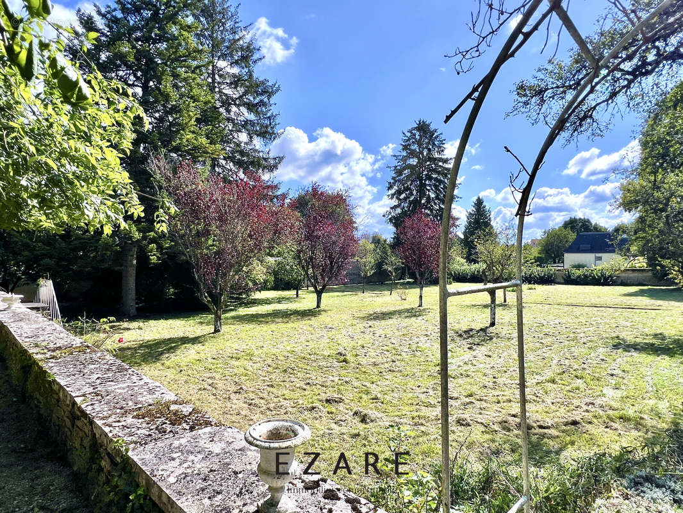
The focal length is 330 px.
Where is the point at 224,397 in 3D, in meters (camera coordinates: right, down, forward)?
(-1.51, 1.82, 4.32)

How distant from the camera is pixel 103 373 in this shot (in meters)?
2.79

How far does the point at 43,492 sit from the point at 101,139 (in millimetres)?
3399

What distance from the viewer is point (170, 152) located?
36.0 ft

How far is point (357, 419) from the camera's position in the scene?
3.68m

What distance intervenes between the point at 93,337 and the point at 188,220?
115 inches

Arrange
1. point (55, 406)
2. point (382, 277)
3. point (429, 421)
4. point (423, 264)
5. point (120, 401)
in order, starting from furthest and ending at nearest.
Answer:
1. point (382, 277)
2. point (423, 264)
3. point (429, 421)
4. point (55, 406)
5. point (120, 401)

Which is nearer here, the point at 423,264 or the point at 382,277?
the point at 423,264

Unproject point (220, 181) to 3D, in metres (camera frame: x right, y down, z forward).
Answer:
(-3.10, -1.93, 8.57)

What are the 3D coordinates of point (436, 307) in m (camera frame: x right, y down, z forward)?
(3.40, 1.82, 11.94)

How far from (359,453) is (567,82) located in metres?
5.94

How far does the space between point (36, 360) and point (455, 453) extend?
13.1 ft

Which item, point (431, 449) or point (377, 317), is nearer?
point (431, 449)

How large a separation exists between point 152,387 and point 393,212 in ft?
92.9

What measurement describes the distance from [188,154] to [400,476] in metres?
11.6

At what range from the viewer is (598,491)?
2.14 metres

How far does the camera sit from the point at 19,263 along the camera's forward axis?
938 cm

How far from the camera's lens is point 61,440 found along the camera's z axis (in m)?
2.69

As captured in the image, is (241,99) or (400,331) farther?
(241,99)

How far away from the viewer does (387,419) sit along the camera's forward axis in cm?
366

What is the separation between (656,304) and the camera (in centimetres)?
1211

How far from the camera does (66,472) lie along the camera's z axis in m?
2.48

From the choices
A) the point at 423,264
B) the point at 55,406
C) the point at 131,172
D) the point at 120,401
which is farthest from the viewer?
the point at 423,264
